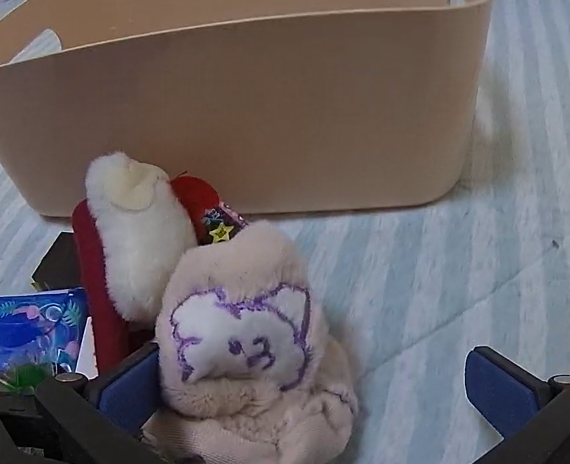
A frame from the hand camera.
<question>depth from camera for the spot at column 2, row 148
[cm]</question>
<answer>24.1 cm</answer>
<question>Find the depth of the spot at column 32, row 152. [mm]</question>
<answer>238 mm</answer>
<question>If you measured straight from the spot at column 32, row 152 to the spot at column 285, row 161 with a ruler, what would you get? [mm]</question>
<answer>138 mm</answer>
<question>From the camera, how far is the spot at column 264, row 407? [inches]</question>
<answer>5.4 in</answer>
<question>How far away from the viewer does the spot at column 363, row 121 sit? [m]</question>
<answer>0.206 m</answer>
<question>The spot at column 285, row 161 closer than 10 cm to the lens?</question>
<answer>no</answer>
